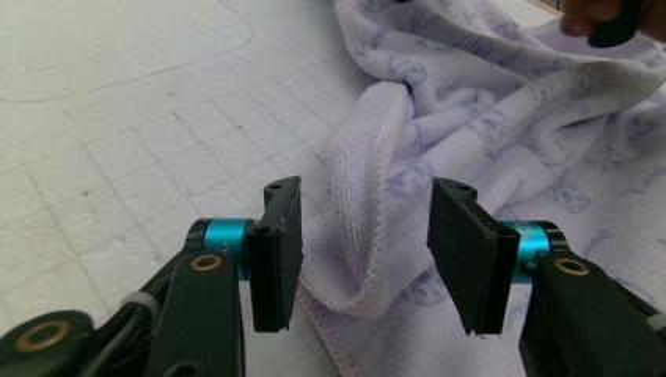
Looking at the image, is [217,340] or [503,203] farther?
[503,203]

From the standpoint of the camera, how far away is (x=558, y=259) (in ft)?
0.226

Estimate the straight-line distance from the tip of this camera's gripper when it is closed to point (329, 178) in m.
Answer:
0.045

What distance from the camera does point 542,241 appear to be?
7.6 cm

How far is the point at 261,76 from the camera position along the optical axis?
0.631 ft

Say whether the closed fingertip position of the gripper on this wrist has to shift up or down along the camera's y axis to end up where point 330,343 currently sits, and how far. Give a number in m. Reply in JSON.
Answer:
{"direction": "down", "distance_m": 0.043}

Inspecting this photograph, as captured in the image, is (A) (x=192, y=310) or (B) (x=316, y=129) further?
(B) (x=316, y=129)

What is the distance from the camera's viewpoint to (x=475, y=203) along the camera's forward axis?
8.6cm

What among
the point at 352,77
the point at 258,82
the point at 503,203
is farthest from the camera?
the point at 352,77

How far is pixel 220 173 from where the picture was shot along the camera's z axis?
14.4cm

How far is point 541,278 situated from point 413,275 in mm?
49

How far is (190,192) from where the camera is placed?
13.5cm

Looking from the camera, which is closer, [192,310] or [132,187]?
[192,310]

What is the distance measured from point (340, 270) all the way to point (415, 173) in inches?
2.22

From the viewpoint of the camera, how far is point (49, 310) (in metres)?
0.100

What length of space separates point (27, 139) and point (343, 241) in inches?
5.22

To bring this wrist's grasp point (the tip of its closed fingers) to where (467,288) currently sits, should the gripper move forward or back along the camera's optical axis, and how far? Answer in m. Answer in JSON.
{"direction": "back", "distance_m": 0.035}

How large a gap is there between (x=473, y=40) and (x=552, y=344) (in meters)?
0.194

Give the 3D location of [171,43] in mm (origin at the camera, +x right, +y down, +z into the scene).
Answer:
(-93, -83, 195)

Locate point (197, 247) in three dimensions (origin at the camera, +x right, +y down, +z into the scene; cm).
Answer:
(-3.1, 1.3, 7.6)

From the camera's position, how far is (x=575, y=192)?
0.181 meters

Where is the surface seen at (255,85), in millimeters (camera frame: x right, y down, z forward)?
(-43, -56, 186)

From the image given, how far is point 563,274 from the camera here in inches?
2.56

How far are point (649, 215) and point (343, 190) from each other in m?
0.177

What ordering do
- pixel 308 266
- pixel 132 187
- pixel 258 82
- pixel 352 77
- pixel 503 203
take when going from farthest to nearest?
1. pixel 352 77
2. pixel 258 82
3. pixel 503 203
4. pixel 132 187
5. pixel 308 266

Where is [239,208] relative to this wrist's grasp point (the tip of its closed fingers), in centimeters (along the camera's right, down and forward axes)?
(-4.7, 0.0, 2.2)
